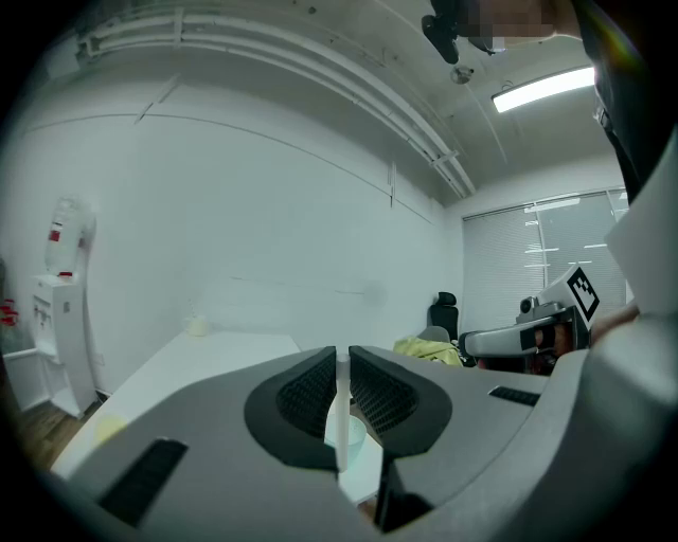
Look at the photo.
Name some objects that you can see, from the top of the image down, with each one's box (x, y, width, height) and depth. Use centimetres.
1. black office chair: [428, 292, 31, 49]; 180.3 cm
2. yellow-green cloth: [393, 337, 70, 29]; 140.2 cm

